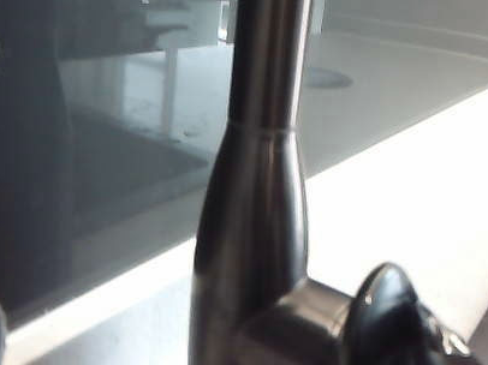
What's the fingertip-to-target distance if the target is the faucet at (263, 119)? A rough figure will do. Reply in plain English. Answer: Straight-line range from the fingertips to the faucet at (263, 119): 9 centimeters.
